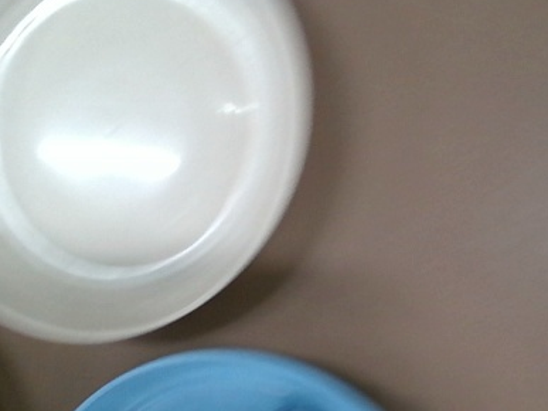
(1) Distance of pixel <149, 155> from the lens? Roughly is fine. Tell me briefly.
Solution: The depth of pixel <149, 155> is 27 centimeters.
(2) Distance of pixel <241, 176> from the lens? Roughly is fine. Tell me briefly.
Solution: The depth of pixel <241, 176> is 26 centimeters.
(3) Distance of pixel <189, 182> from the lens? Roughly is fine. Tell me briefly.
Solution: The depth of pixel <189, 182> is 27 centimeters.
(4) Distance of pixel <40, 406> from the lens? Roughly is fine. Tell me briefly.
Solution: The depth of pixel <40, 406> is 28 centimeters.
